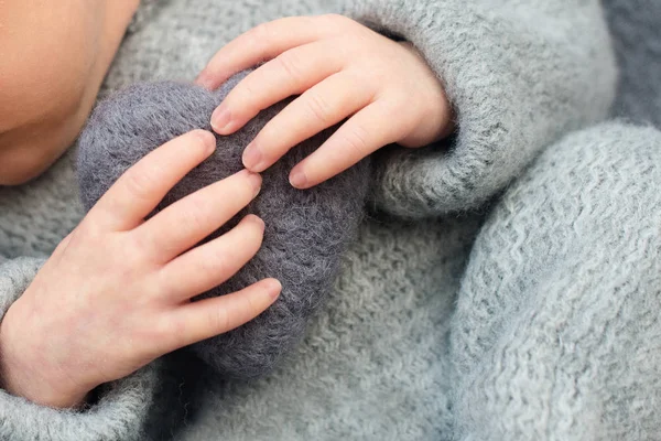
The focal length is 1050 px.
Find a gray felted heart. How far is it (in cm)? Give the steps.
Pixel: (279, 205)
Edges: (122, 90), (321, 304)
Size in pixels = √((321 - 122)² + (304 - 90)²) = 292 px
Actual size ≈ 6.6 cm
Depth = focal length × actual size / size in pixels = 1050 × 6.6 / 292 = 23.7 cm
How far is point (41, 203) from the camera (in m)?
0.288
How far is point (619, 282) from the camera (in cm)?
23.6
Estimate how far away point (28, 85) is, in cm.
23.9
